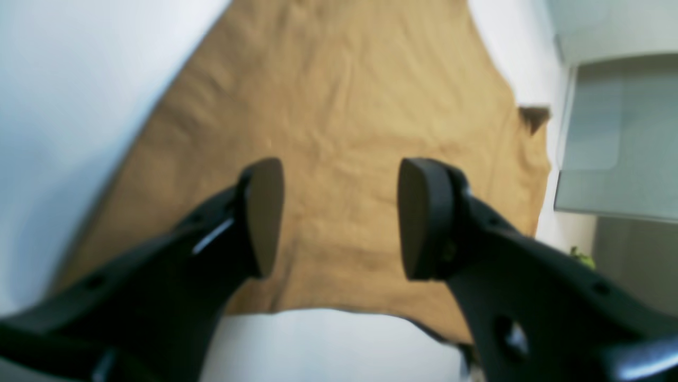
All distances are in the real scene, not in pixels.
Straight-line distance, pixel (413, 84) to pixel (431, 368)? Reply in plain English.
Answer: A string stretched from pixel (413, 84) to pixel (431, 368) would measure 29.0 cm.
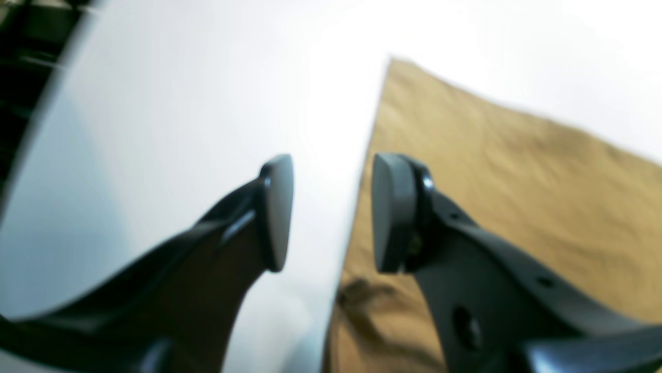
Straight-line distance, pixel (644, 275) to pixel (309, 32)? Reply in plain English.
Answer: A string stretched from pixel (644, 275) to pixel (309, 32) would measure 36.1 cm.
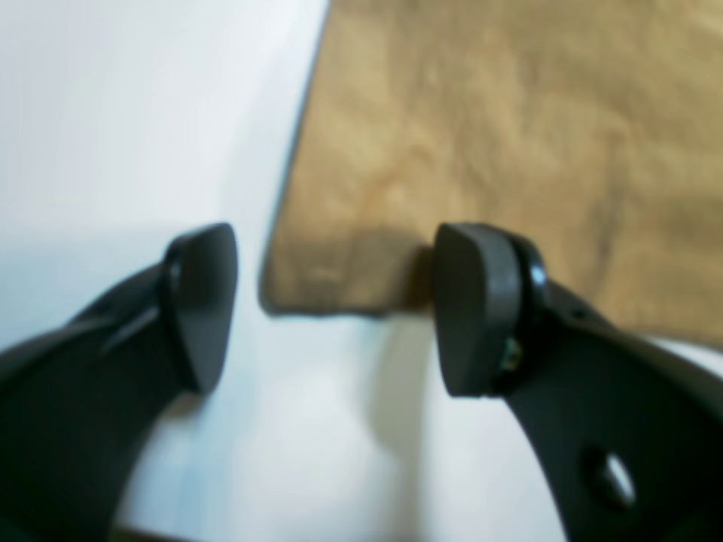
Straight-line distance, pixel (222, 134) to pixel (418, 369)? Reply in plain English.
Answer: A string stretched from pixel (222, 134) to pixel (418, 369) would measure 9.3 cm.
